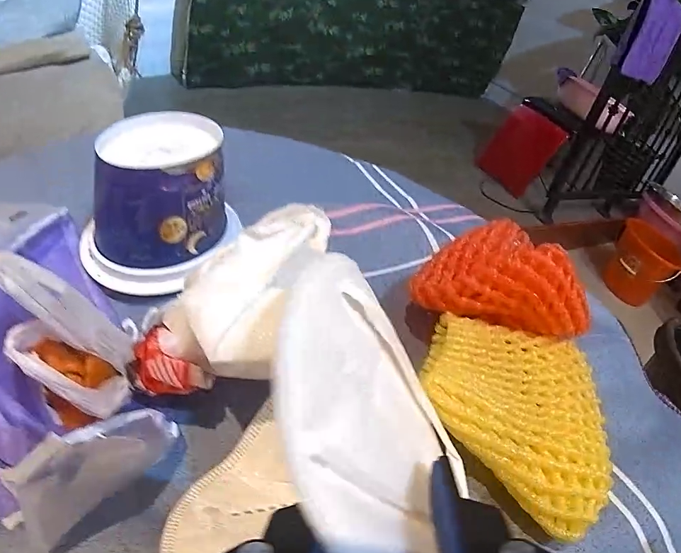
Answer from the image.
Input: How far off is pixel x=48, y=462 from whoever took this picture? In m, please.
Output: 0.096
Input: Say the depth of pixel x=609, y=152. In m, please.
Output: 1.579
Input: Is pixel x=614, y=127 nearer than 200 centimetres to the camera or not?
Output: yes
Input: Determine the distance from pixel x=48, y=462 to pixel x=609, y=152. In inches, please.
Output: 79.6
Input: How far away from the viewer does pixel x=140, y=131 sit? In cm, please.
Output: 18.7
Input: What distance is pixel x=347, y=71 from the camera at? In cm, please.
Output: 207.6
